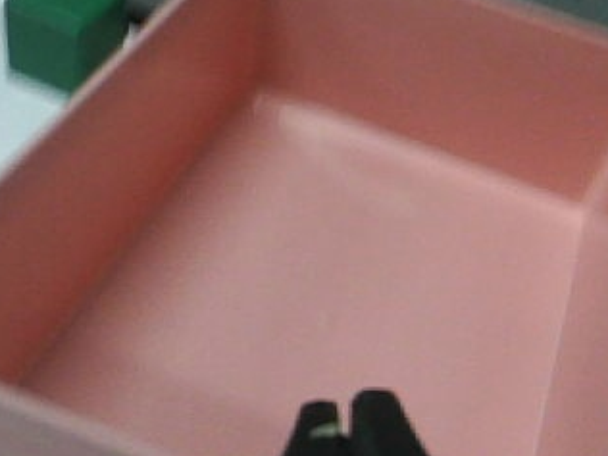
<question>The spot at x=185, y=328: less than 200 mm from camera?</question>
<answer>no</answer>
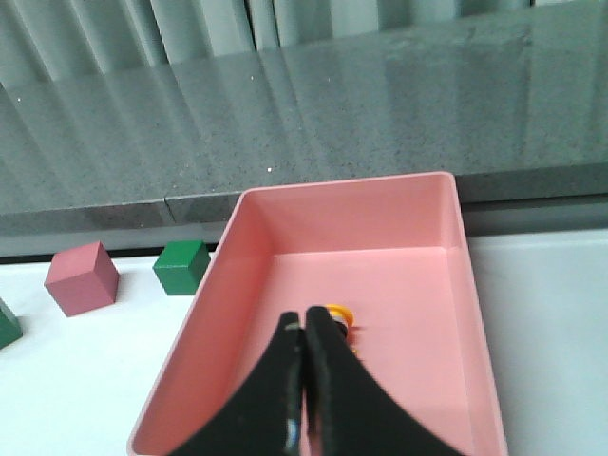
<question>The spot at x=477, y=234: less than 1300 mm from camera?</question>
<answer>yes</answer>
